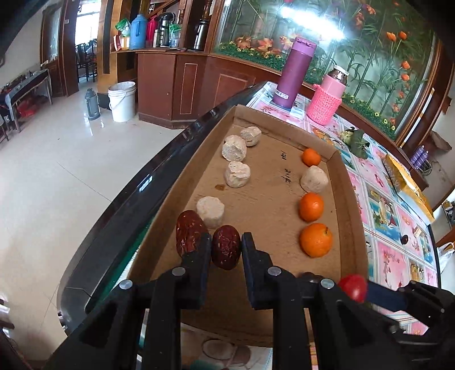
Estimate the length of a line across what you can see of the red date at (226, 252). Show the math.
True size ≈ 3.3 cm
Endpoints: (225, 270), (228, 224)
Apparent size = √((228 − 225)² + (270 − 224)²) = 46 px
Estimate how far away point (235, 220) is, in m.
0.173
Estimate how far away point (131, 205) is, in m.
0.164
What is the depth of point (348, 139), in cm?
38.3
